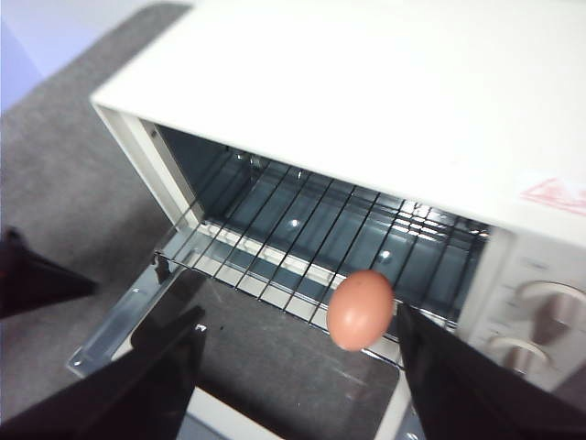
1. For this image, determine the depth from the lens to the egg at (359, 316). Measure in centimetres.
25.4 centimetres.
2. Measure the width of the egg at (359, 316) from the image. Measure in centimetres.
4.0 centimetres.
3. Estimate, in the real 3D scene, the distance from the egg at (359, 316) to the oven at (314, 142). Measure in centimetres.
10.9 centimetres.
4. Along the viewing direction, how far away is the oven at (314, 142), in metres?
0.242 metres.
